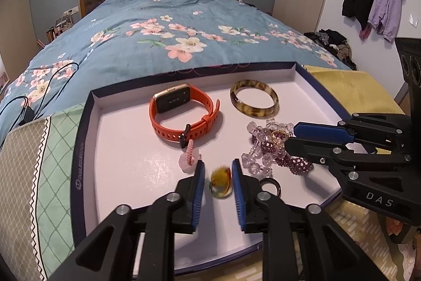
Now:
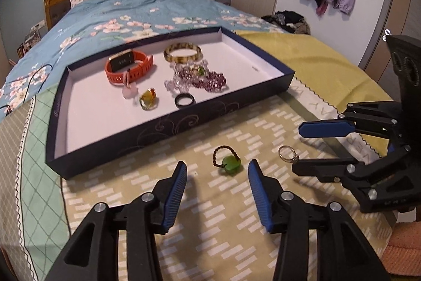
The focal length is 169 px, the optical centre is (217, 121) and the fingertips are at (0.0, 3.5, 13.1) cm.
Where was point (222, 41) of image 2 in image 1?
[294, 81]
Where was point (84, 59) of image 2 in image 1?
[117, 85]
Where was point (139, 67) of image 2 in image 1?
[204, 122]
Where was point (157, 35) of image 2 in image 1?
[219, 62]
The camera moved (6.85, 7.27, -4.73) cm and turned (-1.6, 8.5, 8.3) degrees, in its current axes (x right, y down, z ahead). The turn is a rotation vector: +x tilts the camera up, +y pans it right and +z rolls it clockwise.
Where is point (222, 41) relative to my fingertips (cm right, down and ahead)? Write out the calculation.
In image 1: (294, 81)
Lens distortion: too large to triangulate
Estimated depth ~ 31.3 cm
Right of the camera ~ 0.9 cm
Down from the camera ~ -16.1 cm
From the fingertips = (right, down, depth) - fingertips = (0.9, -16.1, 31.3) - (0.0, 3.5, 13.1) = (0.9, -19.6, 18.2) cm
Between the fingers? no
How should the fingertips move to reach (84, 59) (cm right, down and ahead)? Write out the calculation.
In image 1: (117, 85)
Lens distortion: too large to triangulate
Estimated depth ~ 19.3 cm
Right of the camera ~ -21.4 cm
Down from the camera ~ -9.9 cm
From the fingertips = (right, down, depth) - fingertips = (-21.4, -9.9, 19.3) - (0.0, 3.5, 13.1) = (-21.4, -13.4, 6.2) cm
Between the fingers? no
